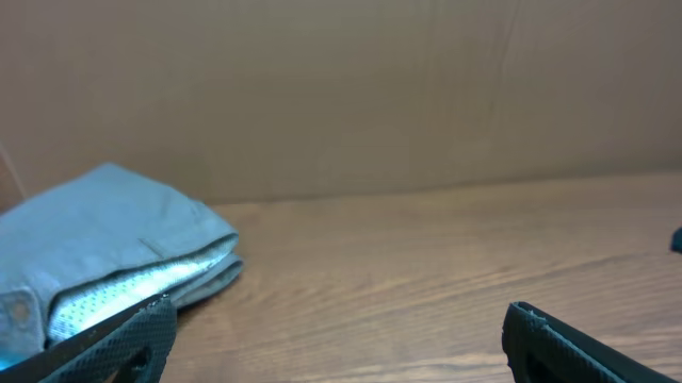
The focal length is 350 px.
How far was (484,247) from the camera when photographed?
491mm

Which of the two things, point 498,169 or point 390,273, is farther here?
point 498,169

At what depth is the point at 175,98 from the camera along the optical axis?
1.768ft

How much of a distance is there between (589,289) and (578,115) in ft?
1.264

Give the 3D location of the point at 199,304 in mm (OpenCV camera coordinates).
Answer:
(-163, 130, 396)

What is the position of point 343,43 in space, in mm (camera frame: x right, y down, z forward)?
(3, -227, 525)

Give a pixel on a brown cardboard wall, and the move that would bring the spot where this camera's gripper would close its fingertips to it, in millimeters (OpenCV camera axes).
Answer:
(341, 96), offset (0, -191, 470)

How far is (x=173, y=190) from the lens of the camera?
45.7cm

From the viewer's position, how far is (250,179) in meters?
0.621

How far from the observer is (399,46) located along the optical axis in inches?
21.15

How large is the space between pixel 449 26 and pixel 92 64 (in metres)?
0.539

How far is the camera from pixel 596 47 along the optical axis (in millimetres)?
585

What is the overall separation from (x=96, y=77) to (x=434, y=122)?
541 mm

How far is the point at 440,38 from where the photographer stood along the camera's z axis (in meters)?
0.539

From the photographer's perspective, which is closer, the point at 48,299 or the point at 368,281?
the point at 48,299

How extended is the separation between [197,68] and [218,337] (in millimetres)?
387

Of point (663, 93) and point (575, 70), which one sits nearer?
point (575, 70)

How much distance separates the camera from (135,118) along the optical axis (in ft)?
1.798
